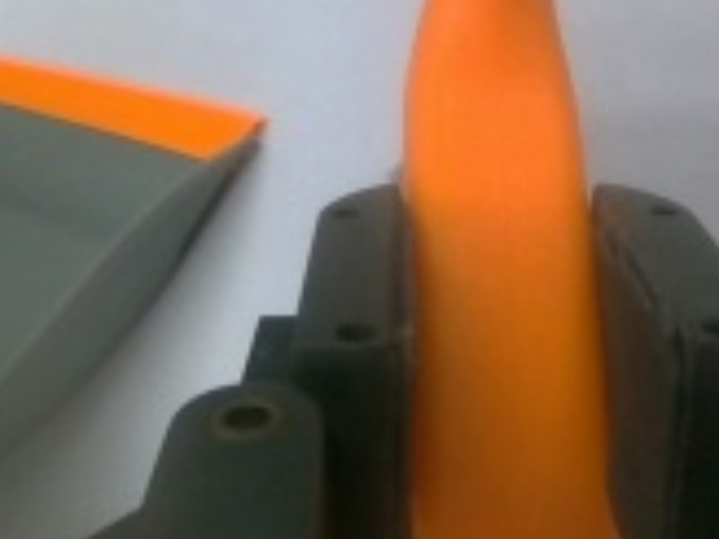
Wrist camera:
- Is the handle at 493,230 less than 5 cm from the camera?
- No.
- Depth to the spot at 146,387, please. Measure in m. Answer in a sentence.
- The spot at 146,387 is at a depth of 0.206 m.
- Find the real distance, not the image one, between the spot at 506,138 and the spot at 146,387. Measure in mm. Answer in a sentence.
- Taking depth into account, the spot at 506,138 and the spot at 146,387 are 134 mm apart.
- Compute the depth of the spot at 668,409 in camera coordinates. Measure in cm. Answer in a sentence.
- Along the camera's viewing axis, the spot at 668,409 is 7.6 cm out.
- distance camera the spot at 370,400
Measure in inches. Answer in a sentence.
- The camera is separated from the spot at 370,400 by 3.0 in.
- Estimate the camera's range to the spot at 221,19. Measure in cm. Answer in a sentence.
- The distance from the camera to the spot at 221,19 is 24.5 cm.
